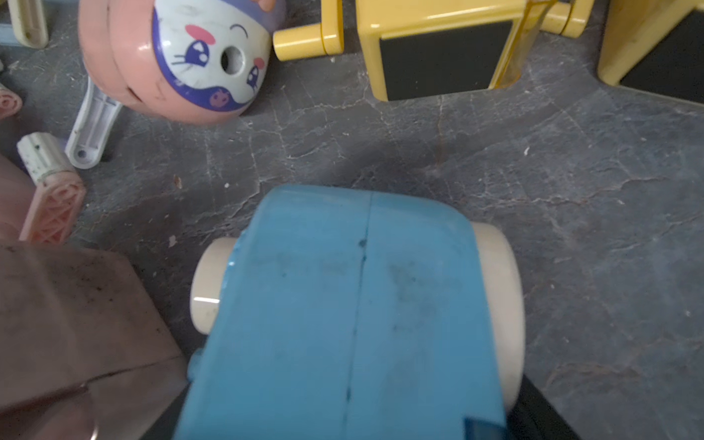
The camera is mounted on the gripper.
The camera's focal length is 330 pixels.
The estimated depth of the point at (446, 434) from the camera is 0.058 meters.
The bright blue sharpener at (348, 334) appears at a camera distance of 0.065 meters.
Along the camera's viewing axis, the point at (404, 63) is 0.116 meters out.
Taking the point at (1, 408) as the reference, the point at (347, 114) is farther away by 0.066 meters.
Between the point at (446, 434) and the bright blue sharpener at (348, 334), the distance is 0.022 meters.
